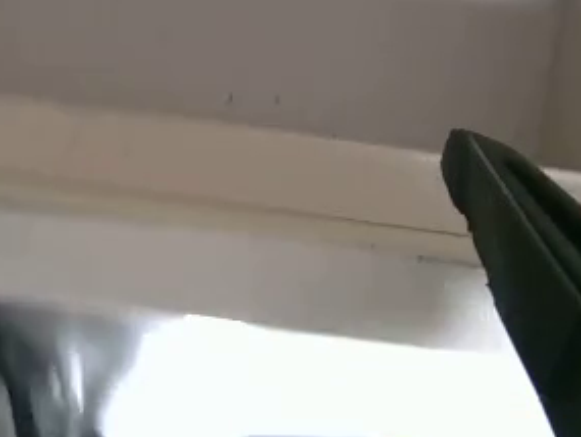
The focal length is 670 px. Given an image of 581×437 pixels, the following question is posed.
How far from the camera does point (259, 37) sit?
26.2 centimetres

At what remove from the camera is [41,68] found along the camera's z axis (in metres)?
0.247

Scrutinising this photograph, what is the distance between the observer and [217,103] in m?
0.263

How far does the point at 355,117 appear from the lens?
274mm

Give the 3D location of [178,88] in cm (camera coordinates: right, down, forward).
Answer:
(-4.4, -5.1, 25.9)

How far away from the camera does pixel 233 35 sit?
0.259 m

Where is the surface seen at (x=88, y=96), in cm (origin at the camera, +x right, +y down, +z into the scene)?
(-7.9, -4.8, 25.2)

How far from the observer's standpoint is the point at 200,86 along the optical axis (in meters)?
0.261

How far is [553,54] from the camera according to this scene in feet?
0.939

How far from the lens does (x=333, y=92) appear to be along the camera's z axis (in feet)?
0.891

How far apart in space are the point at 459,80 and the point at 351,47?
4.6cm

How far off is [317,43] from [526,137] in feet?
0.304

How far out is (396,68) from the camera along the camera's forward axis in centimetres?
27.5

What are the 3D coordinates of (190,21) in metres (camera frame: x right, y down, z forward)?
(-0.039, -0.077, 0.255)
